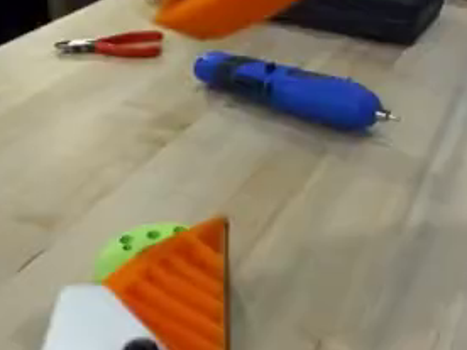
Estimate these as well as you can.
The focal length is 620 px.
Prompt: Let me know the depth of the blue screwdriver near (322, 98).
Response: 23 in

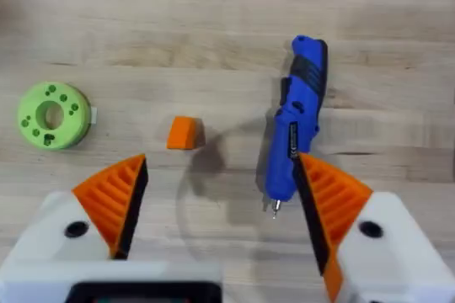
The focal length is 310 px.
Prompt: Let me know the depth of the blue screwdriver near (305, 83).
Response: 15 in

